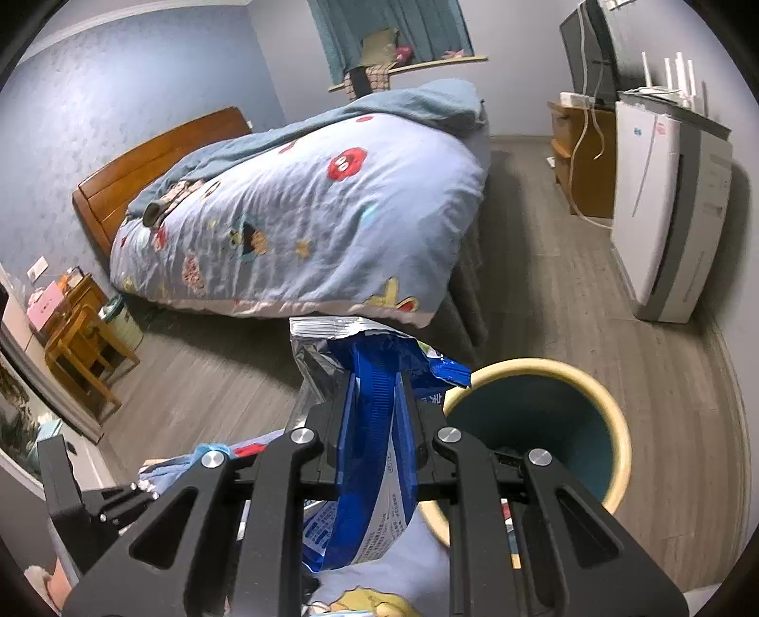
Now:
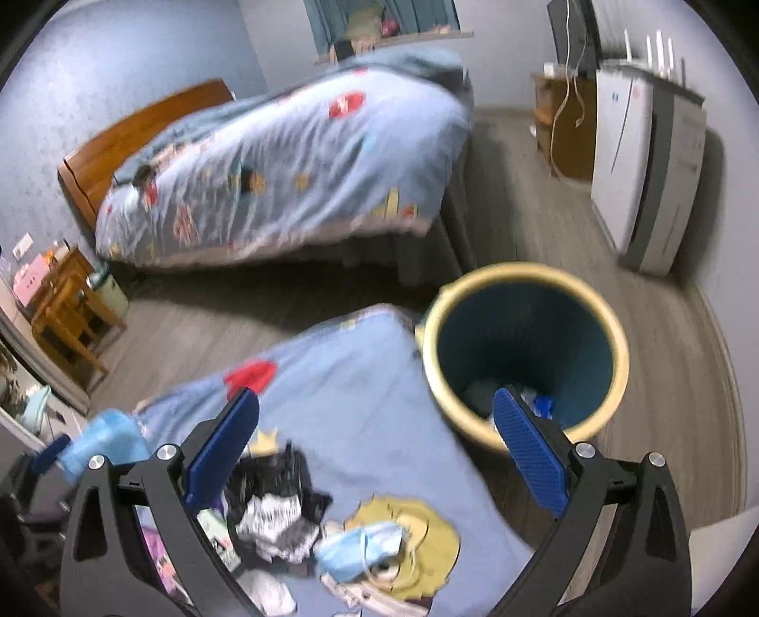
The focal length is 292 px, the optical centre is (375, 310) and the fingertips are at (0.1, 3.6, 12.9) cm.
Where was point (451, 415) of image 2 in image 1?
[437, 534]
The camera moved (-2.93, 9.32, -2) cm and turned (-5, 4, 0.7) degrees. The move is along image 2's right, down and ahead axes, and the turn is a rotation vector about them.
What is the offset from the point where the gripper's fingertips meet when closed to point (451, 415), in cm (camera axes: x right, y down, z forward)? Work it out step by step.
Match in image 1: (437, 534)
Lens distortion: too large to triangulate
Depth ~ 26.9 cm
Right of the camera ~ 7.5 cm
Down from the camera ~ 10.4 cm
Offset = (right, down, depth) - fingertips = (7.5, 10.4, 26.9) - (0.1, 3.6, 12.9) = (7.4, 6.8, 14.0) cm
Would the fingertips close on that exact spot? no
